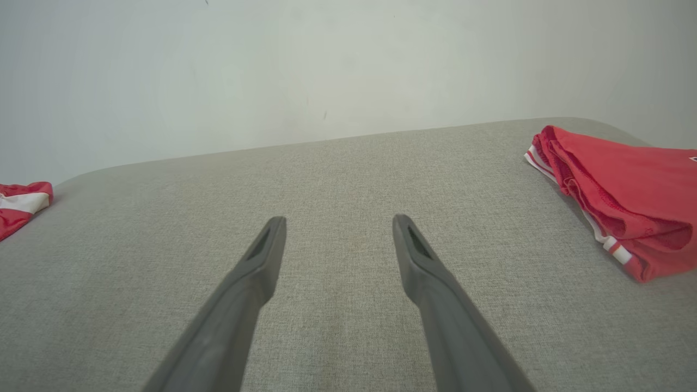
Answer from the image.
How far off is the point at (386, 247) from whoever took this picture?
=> About 225 millimetres.
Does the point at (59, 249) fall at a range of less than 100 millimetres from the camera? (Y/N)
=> N
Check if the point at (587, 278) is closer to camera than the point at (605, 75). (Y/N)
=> Y
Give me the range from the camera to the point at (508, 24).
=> It's 465 millimetres away.
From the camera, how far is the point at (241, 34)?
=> Maybe 511 millimetres.
